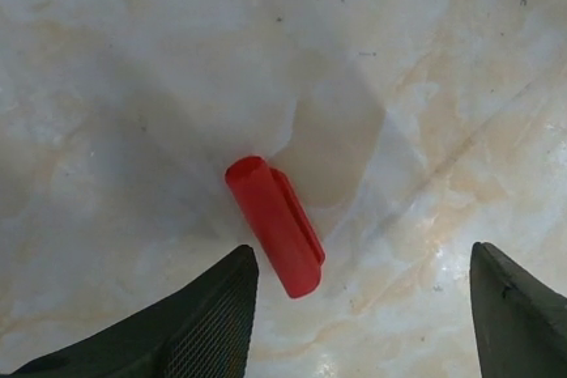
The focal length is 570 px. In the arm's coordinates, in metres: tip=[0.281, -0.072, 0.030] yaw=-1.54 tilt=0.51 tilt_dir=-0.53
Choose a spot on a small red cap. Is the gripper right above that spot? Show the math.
Small red cap: pixel (260, 185)
Where the gripper would land: (347, 225)
Error right in the image ≈ -0.024 m
Error up in the image ≈ 0.021 m
Image right, in the arm's axes = (cos(yaw), sin(yaw)) = (cos(-1.54), sin(-1.54)) = (0.031, -1.000)
Image up, in the arm's axes = (-sin(yaw), cos(yaw)) = (1.000, 0.031)
Move = error right × image right + error up × image up = -0.024 × (0.031, -1.000) + 0.021 × (1.000, 0.031) = (0.020, 0.025) m
Goal = tip + move = (0.281, -0.072) + (0.020, 0.025) = (0.301, -0.047) m
Length of the move = √(0.020² + 0.025²) = 0.032 m
Lined up (within 0.02 m)? 0.032 ≥ 0.02, so no
